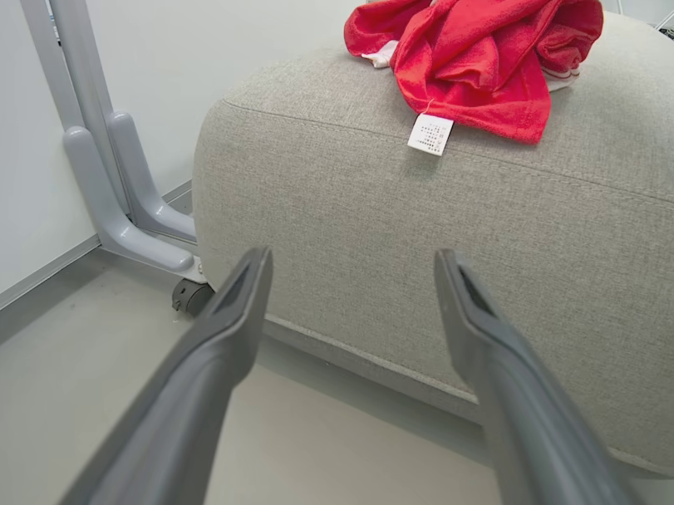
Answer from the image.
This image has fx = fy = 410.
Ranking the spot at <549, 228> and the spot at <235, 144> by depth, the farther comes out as the spot at <235, 144>.
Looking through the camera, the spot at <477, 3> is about 0.30 metres away.
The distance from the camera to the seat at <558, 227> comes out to 0.26 metres.
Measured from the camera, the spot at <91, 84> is 0.51 metres away.
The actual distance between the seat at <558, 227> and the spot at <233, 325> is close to 0.24 metres.
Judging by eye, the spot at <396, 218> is 0.30 metres from the camera.
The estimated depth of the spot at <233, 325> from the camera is 0.09 metres.
